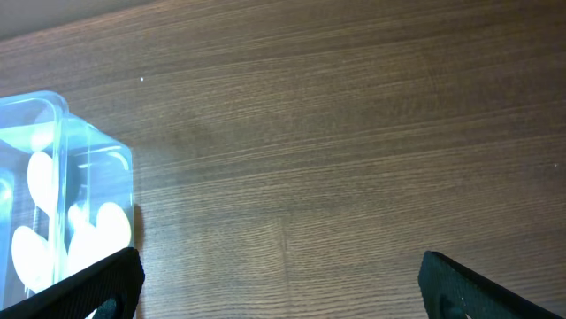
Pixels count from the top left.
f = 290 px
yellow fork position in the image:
no yellow fork visible
Distance (the spot at pixel (x=346, y=144), the container at (x=65, y=168)):
29 centimetres
